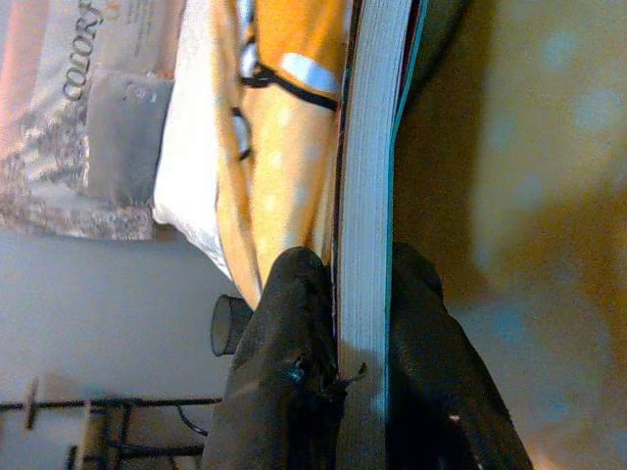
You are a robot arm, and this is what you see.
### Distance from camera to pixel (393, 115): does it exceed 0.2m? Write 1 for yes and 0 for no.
0

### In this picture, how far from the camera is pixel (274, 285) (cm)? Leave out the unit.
7.6

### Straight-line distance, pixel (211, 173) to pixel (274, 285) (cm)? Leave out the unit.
53.7

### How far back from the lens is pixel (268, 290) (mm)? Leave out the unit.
78

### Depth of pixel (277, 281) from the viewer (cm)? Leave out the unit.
7.7

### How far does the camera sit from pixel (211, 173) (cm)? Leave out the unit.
58.4

